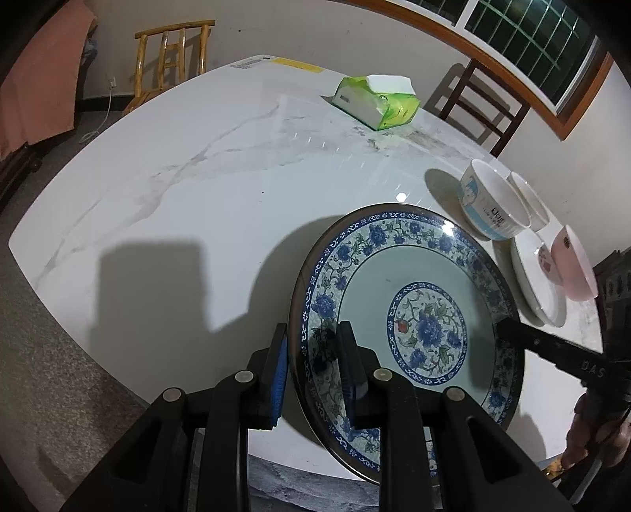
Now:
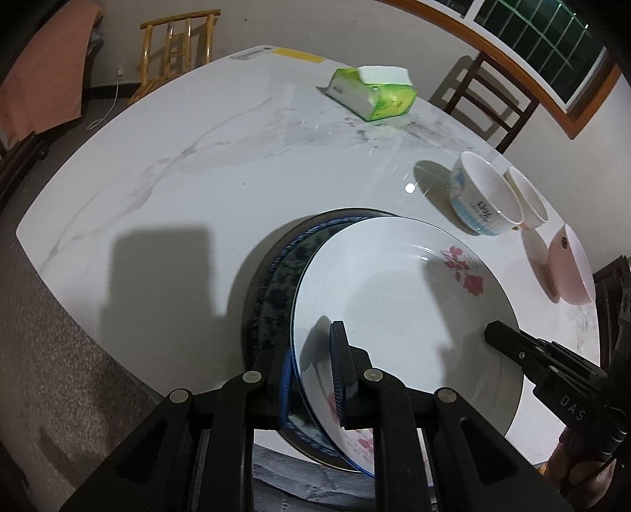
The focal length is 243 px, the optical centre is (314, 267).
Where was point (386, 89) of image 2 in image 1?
[393, 98]
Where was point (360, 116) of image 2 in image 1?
[368, 126]
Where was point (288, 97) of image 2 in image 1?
[296, 105]
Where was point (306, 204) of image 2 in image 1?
[330, 213]
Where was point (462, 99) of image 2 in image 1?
[455, 106]
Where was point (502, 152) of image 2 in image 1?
[496, 157]
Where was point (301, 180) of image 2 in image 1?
[322, 189]
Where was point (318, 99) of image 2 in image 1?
[325, 108]
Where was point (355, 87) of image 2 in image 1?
[362, 96]
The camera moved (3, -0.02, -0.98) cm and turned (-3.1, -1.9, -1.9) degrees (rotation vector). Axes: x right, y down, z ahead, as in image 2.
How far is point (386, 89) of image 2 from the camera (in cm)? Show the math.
In image 1: (393, 98)
Lens distortion: too large to triangulate
Depth by eye ~ 28.2 cm
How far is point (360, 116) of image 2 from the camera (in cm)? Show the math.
In image 1: (368, 126)
Lens distortion: too large to triangulate
Depth by eye ~ 31.9 cm
